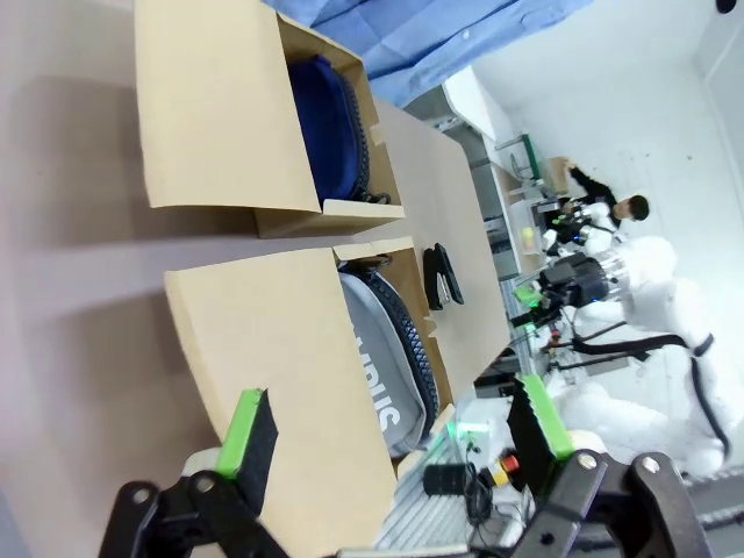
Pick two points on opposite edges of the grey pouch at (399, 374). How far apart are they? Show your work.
True span: about 19.7 cm
Edge pixels: (370, 268), (419, 446)
Span in pixels = sqrt((419 - 370)^2 + (446 - 268)^2) = 185 px
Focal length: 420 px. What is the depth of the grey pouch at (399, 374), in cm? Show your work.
Depth = focal length * true span / span in pixels = 420 * 19.7 / 185 = 44.7 cm
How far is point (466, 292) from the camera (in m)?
0.92
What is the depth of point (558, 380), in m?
2.33
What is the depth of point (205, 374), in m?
0.22
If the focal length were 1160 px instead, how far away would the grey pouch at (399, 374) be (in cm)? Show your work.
Depth = focal length * true span / span in pixels = 1160 * 19.7 / 185 = 123.5 cm
